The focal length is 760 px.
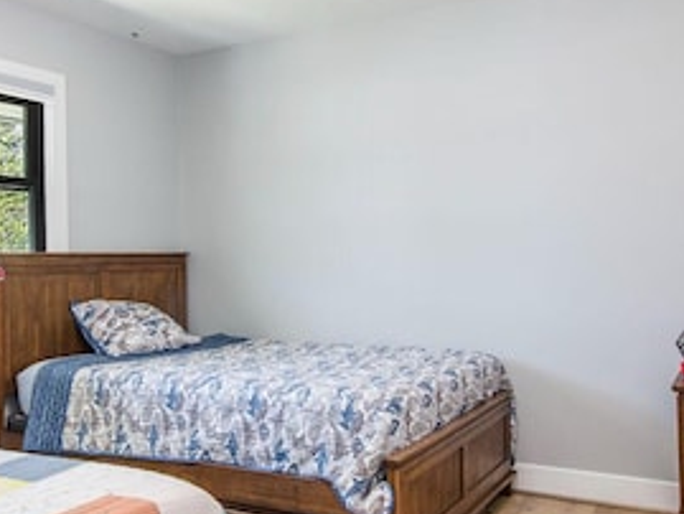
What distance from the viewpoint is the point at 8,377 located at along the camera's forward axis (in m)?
3.52

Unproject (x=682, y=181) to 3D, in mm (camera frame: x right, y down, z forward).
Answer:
(1514, -337, 3573)

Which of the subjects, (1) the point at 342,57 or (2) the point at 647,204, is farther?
(1) the point at 342,57

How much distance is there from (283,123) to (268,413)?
2.14 metres

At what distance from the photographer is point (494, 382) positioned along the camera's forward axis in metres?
3.68

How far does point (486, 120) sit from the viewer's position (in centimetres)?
394

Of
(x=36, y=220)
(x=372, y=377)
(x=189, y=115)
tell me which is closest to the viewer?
(x=372, y=377)

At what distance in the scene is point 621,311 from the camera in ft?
12.1

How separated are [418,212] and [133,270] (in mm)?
1668

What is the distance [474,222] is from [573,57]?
36.1 inches

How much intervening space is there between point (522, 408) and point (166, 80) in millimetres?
2891

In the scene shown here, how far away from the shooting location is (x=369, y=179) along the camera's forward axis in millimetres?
4226

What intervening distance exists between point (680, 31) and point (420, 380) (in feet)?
6.56

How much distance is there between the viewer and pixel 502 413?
12.1 ft

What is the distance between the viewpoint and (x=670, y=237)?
359 centimetres

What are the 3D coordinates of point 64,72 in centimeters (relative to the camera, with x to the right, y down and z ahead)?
(-150, -99, 395)

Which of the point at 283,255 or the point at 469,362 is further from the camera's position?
the point at 283,255

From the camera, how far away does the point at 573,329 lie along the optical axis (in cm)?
377

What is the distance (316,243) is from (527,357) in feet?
4.33

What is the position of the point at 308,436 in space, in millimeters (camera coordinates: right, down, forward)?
(-130, 653, 2753)

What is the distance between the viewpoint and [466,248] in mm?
3989

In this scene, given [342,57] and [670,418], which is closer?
[670,418]

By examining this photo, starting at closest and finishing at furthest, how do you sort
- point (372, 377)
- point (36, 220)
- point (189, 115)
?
point (372, 377)
point (36, 220)
point (189, 115)
